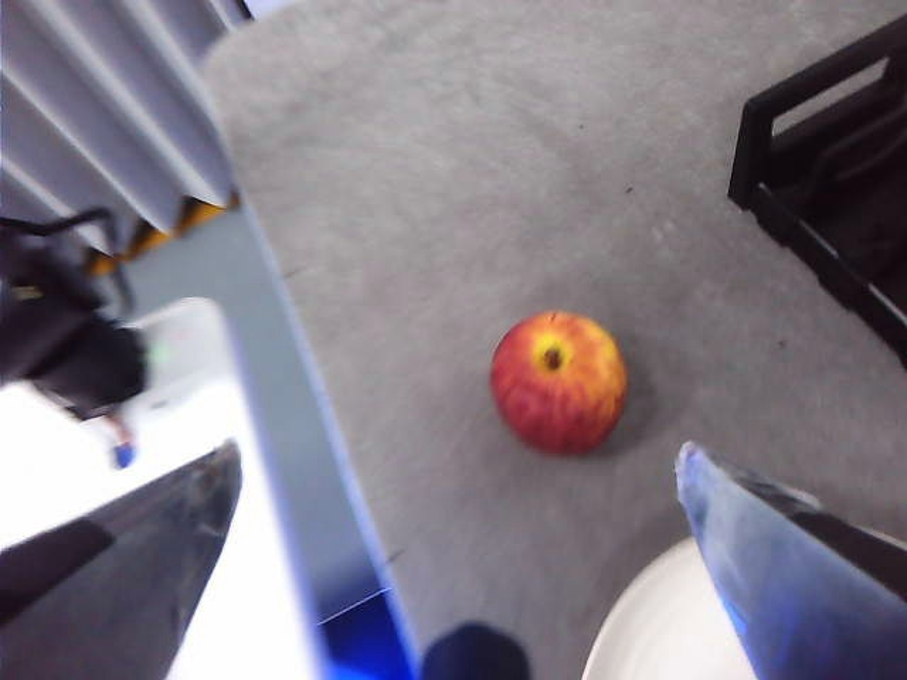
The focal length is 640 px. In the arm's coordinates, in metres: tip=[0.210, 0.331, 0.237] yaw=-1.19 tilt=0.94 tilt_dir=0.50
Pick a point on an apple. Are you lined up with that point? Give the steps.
Apple: pixel (560, 380)
Where the gripper would land if lowered straight down: (535, 624)
Error right in the picture: about 0.022 m
Error up in the picture: about 0.099 m
Picture right, in the arm's axes = (cos(yaw), sin(yaw)) = (cos(-1.19), sin(-1.19)) = (0.372, -0.928)
Picture up, in the arm's axes = (-sin(yaw), cos(yaw)) = (0.928, 0.372)
Move = error right * picture right + error up * picture up = 0.022 * (0.372, -0.928) + 0.099 * (0.928, 0.372) = (0.100, 0.016) m
Target = tip + move = (0.210, 0.331) + (0.100, 0.016) = (0.310, 0.347) m
Distance to move = sqrt(0.100^2 + 0.016^2) = 0.101 m
Lined up (within 0.02 m)? 0.101 >= 0.02, so no
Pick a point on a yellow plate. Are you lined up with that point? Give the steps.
Yellow plate: pixel (652, 629)
Where the gripper would land if lowered straight down: (535, 624)
Error right in the picture: about 0.055 m
Error up in the picture: about -0.005 m
Picture right, in the arm's axes = (cos(yaw), sin(yaw)) = (cos(-1.19), sin(-1.19)) = (0.372, -0.928)
Picture up, in the arm's axes = (-sin(yaw), cos(yaw)) = (0.928, 0.372)
Move = error right * picture right + error up * picture up = 0.055 * (0.372, -0.928) + (-0.005) * (0.928, 0.372) = (0.016, -0.053) m
Target = tip + move = (0.210, 0.331) + (0.016, -0.053) = (0.226, 0.278) m
Distance to move = sqrt(0.016^2 + (-0.053)^2) = 0.055 m
Lined up (within 0.02 m)? 0.055 >= 0.02, so no
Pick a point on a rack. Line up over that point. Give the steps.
Rack: pixel (836, 213)
Where the gripper would land if lowered straight down: (535, 624)
Error right in the picture: about 0.190 m
Error up in the picture: about 0.214 m
Picture right, in the arm's axes = (cos(yaw), sin(yaw)) = (cos(-1.19), sin(-1.19)) = (0.372, -0.928)
Picture up, in the arm's axes = (-sin(yaw), cos(yaw)) = (0.928, 0.372)
Move = error right * picture right + error up * picture up = 0.190 * (0.372, -0.928) + 0.214 * (0.928, 0.372) = (0.269, -0.097) m
Target = tip + move = (0.210, 0.331) + (0.269, -0.097) = (0.479, 0.234) m
Distance to move = sqrt(0.269^2 + (-0.097)^2) = 0.286 m
Lined up to begin with (within 0.02 m)? 0.286 >= 0.02, so no
